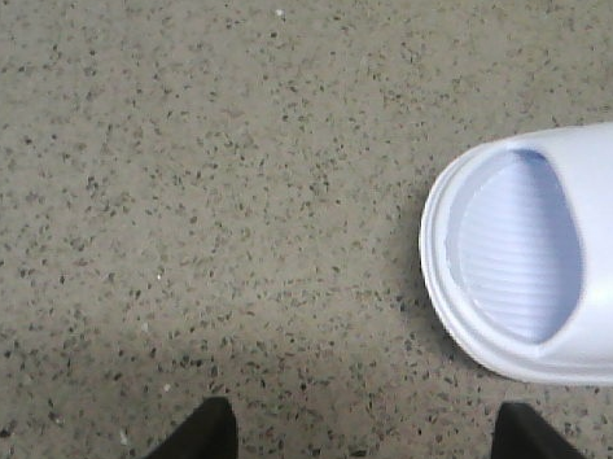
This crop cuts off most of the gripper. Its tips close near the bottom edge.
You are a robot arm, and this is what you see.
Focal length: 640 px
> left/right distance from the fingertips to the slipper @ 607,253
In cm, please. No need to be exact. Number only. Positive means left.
-8
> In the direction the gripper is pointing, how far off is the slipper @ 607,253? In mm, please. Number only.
93
